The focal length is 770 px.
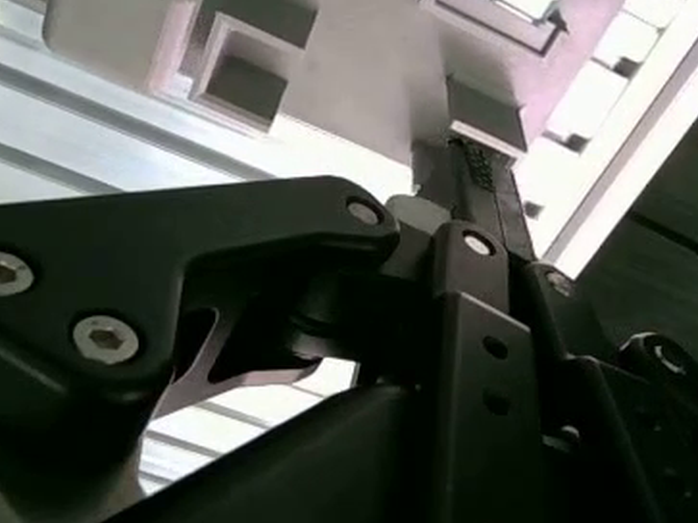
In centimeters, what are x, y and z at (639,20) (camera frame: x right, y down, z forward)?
(11.9, -9.9, 30.1)

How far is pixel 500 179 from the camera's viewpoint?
0.539 feet

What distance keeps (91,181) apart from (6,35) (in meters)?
0.074

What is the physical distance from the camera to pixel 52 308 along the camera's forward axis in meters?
0.078

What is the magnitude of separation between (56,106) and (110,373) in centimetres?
30.6

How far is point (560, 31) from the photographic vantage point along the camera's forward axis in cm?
28.8

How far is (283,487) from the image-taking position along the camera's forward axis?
0.240 feet

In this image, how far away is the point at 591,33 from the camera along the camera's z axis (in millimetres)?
299

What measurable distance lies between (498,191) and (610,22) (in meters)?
0.178

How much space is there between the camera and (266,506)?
0.071m

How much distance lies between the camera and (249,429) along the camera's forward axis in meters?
0.468

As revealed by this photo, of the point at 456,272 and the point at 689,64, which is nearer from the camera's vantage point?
the point at 456,272

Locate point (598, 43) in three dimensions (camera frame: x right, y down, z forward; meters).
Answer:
(0.103, -0.090, 0.303)

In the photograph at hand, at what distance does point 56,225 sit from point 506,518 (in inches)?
2.28

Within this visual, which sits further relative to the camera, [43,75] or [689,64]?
[43,75]

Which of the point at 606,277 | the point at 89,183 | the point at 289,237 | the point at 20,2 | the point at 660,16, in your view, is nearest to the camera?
the point at 289,237

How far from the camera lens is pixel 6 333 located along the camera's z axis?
73mm

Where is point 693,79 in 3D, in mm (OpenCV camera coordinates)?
(148, -78, 314)

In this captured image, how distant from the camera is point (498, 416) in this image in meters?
0.085

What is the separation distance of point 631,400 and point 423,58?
241 millimetres

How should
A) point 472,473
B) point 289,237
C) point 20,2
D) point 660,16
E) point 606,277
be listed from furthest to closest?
point 606,277 → point 20,2 → point 660,16 → point 289,237 → point 472,473

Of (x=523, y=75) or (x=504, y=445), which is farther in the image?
(x=523, y=75)
